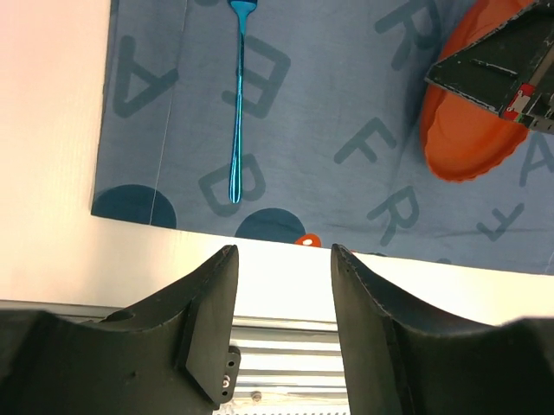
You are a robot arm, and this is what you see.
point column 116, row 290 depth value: 12.5 inches.
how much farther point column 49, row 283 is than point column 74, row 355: 10.3 inches.
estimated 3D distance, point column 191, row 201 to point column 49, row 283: 5.8 inches.
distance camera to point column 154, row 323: 2.5 inches.
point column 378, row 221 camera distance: 14.0 inches.
